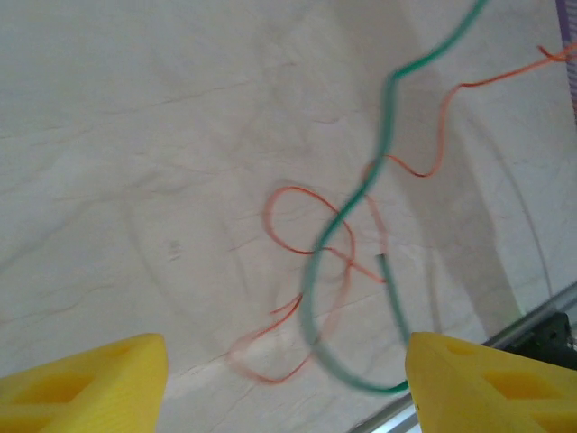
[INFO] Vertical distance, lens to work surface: 214 mm
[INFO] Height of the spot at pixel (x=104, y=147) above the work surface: 0 mm
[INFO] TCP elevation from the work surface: 132 mm
